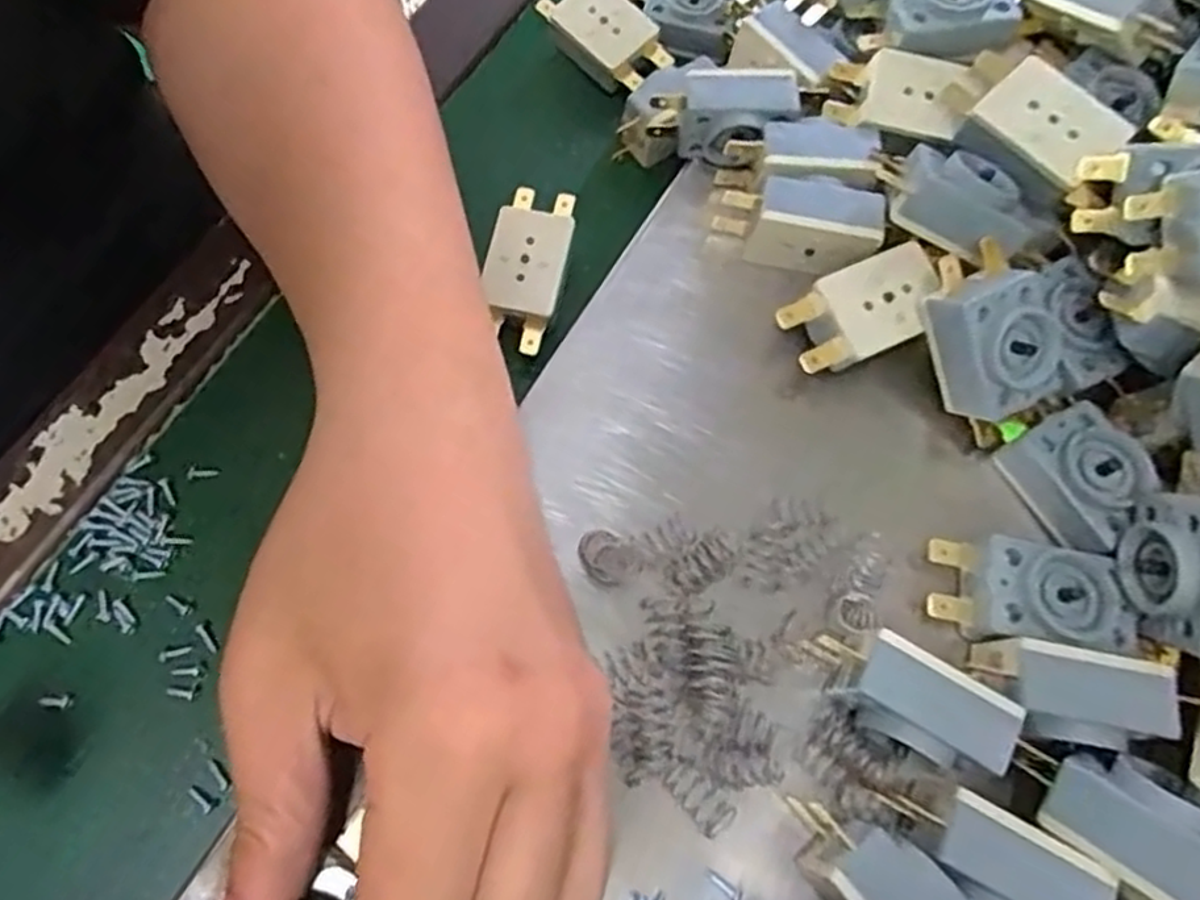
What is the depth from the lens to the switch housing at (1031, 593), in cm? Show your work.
Edge pixels: (925, 600), (1136, 619)
True span parallel to the image plane ≈ 5.6 cm
Span in the image = √((1136 − 925)² + (619 − 600)²) = 212 px
Focal length ≈ 840 px
Depth = focal length × true span ÷ span in the image = 840 × 5.6 ÷ 212 = 22.2 cm
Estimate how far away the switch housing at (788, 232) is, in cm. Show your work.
Edge pixels: (714, 205), (884, 239)
True span parallel to the image plane ≈ 5.6 cm
Span in the image = √((884 − 714)² + (239 − 205)²) = 173 px
Depth = focal length × true span ÷ span in the image = 840 × 5.6 ÷ 173 = 27.2 cm
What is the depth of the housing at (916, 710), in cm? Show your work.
Edge pixels: (860, 669), (1012, 758)
True span parallel to the image plane ≈ 4.4 cm
Span in the image = √((1012 − 860)² + (758 − 669)²) = 176 px
Depth = focal length × true span ÷ span in the image = 840 × 4.4 ÷ 176 = 21.0 cm
